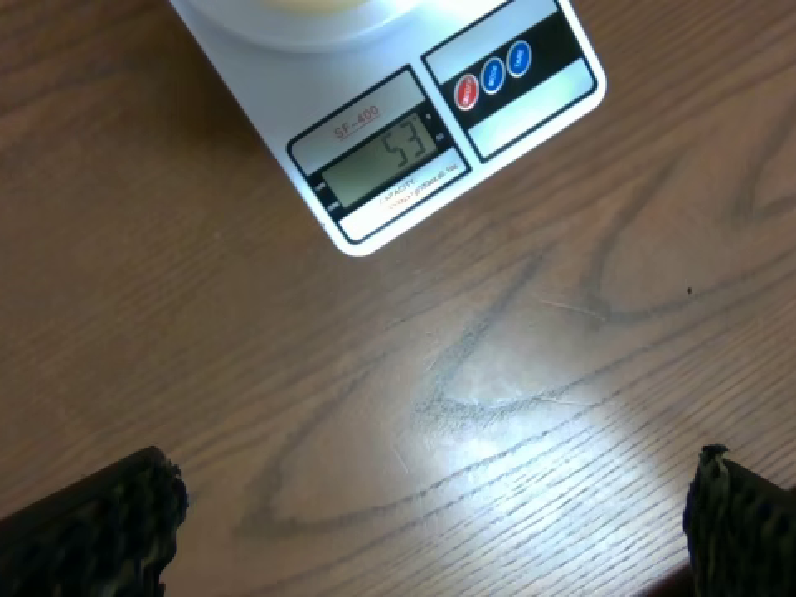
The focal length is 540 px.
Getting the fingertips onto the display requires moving 0.8 inches left, 1.0 inches up and 7.2 inches forward.
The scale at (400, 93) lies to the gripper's left.
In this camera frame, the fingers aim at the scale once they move up.
